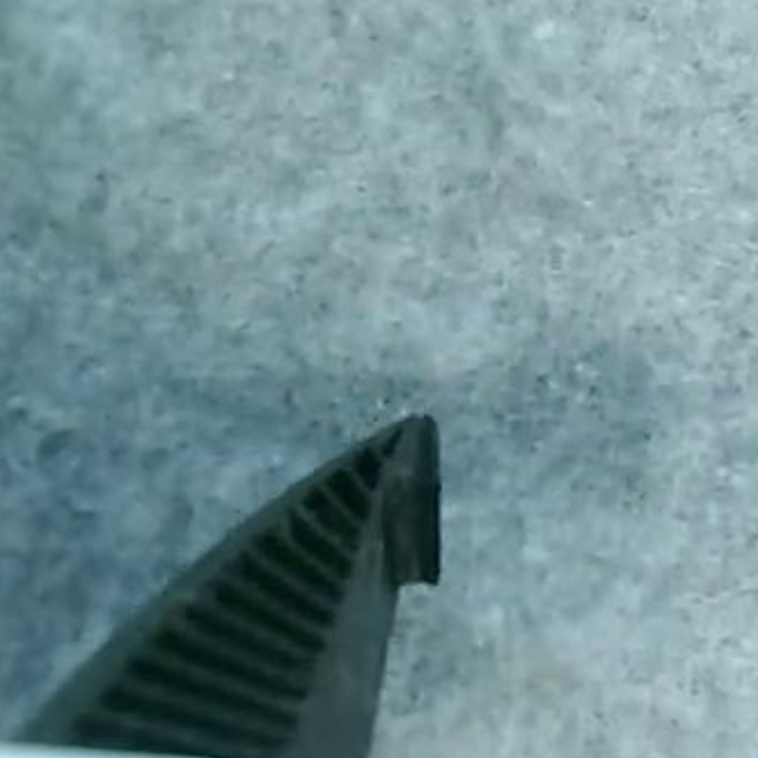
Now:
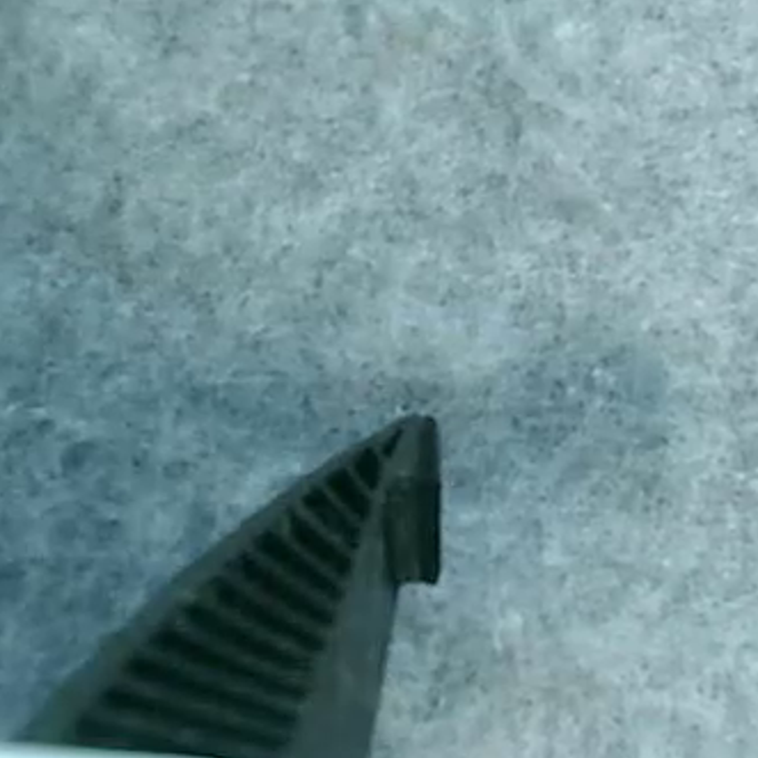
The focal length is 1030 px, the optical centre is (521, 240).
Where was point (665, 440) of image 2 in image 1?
[647, 436]
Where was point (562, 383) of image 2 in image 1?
[544, 378]
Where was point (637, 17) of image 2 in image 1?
[619, 18]
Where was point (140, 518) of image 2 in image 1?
[116, 509]
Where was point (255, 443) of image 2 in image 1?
[234, 434]
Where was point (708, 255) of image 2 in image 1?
[690, 252]
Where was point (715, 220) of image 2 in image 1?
[698, 218]
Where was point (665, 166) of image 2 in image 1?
[647, 164]
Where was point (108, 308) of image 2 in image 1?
[90, 301]
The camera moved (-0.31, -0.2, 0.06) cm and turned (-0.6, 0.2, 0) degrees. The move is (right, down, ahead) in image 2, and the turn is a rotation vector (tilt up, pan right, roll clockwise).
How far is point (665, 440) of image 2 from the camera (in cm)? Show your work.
In image 1: (647, 436)
Lens distortion: small
Corrected for the turn = (647, 436) rotated by (0.6, -0.2, 0) degrees = (643, 425)
Shift in x = 643 - 665 = -22 px
Pixels from centre = 643 - 521 = 122 px
Depth = (focal length * move right - pixels from centre * move ahead) / shift = (1030 * (-0.31) - 122 * 0.06) / (-22) = (-319.3 - 7.32) / (-22) = -326.62 / (-22) = 14.8 cm
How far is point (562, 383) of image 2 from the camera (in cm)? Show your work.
In image 1: (544, 378)
Lens distortion: small
Corrected for the turn = (544, 378) rotated by (0.6, -0.2, 0) degrees = (540, 367)
Shift in x = 540 - 562 = -22 px
Pixels from centre = 540 - 521 = 19 px
Depth = (focal length * move right - pixels from centre * move ahead) / shift = (1030 * (-0.31) - 19 * 0.06) / (-22) = (-319.3 - 1.14) / (-22) = -320.44 / (-22) = 14.6 cm
